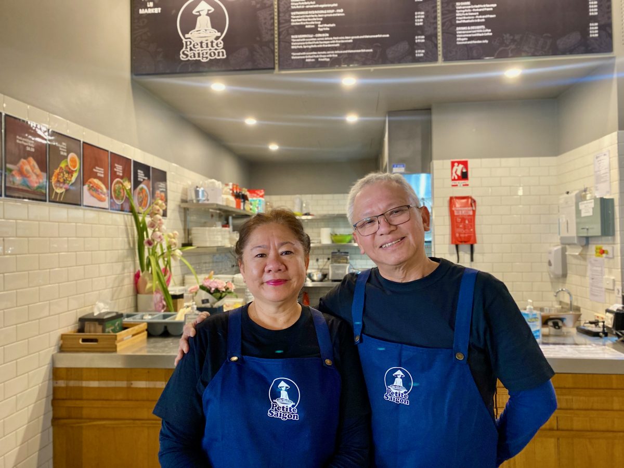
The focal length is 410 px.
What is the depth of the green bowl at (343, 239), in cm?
605.9
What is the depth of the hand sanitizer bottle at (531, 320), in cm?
256.2
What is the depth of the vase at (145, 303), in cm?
309.4
